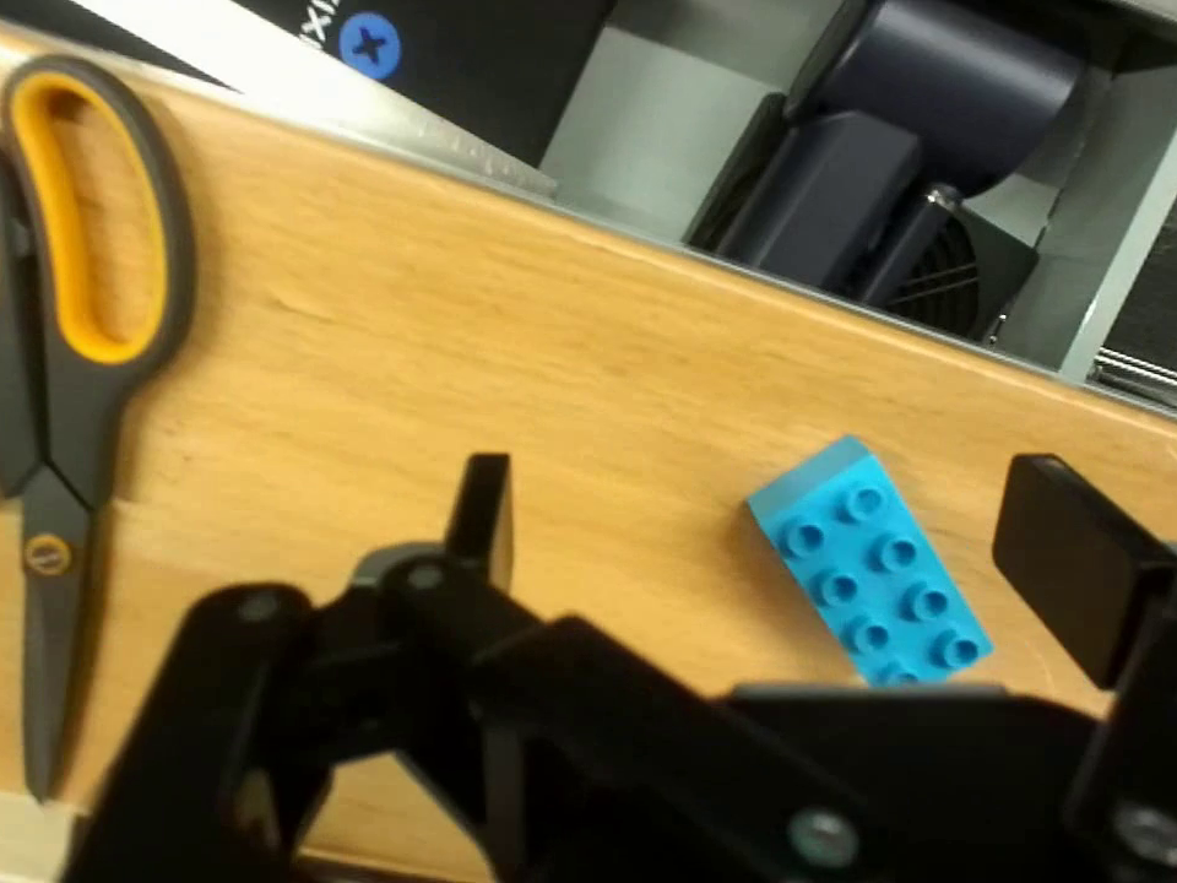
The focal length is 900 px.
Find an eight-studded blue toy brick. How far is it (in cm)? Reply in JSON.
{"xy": [841, 529], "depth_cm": 21.6}
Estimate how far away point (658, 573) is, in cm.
23.8
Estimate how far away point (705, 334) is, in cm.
21.9
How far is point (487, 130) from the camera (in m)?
0.321
